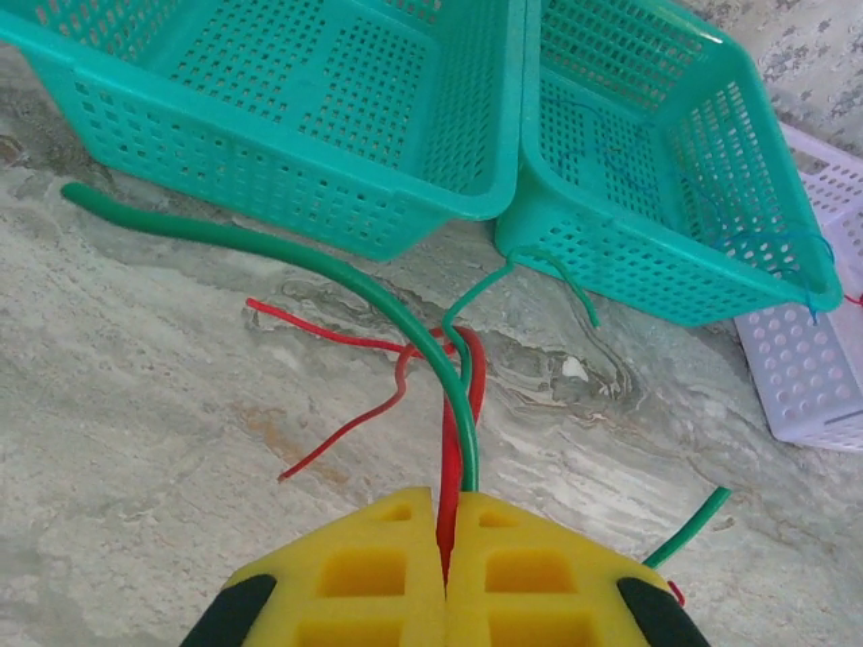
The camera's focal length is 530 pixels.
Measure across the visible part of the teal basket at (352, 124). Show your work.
Actual span ≈ 23.8 cm
Opposite edges: (76, 130), (518, 130)
Span in the image = 518 - 76 = 442 px
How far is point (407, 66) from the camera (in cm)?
46.7
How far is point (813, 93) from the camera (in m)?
0.63
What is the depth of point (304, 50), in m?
0.42
